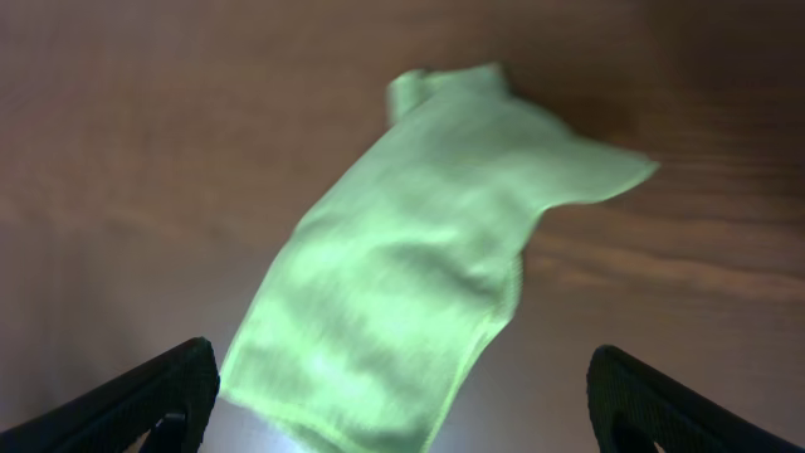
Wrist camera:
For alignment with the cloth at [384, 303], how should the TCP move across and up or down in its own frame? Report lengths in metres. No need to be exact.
It's 0.01 metres to the left and 0.08 metres down.
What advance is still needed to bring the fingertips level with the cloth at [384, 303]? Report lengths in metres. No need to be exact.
0.14 metres.
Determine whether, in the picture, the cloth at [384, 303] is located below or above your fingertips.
In the picture, the cloth at [384, 303] is above the fingertips.
